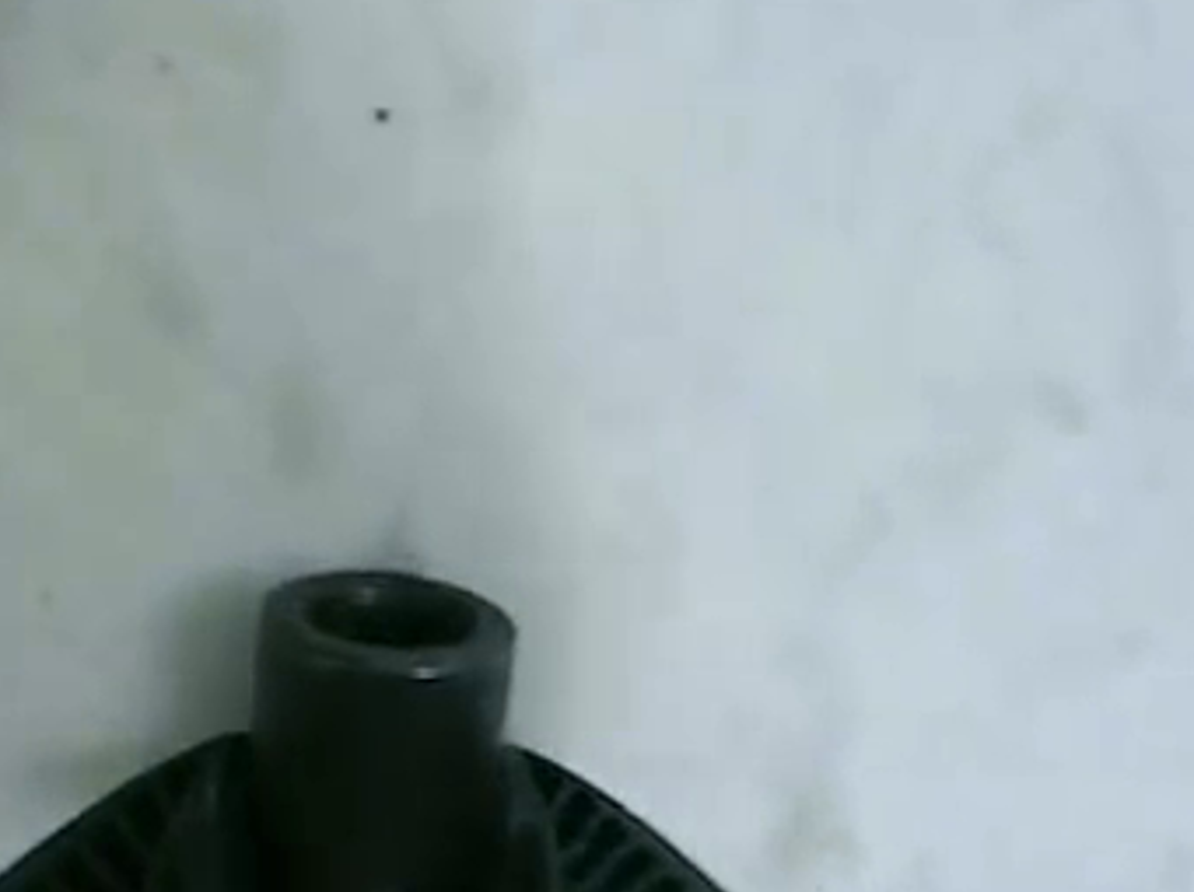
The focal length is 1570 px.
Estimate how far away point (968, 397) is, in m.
0.115
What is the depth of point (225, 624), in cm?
12.0
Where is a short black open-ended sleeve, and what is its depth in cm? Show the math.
Pixel: (379, 844)
Edge pixels: (263, 826), (514, 839)
Span in the image = √((514 − 263)² + (839 − 826)²) = 251 px
Physical span ≈ 1.8 cm
Distance from the camera = focal length × physical span ÷ span in the image = 1570 × 1.8 ÷ 251 = 11.3 cm
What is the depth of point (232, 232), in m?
0.110
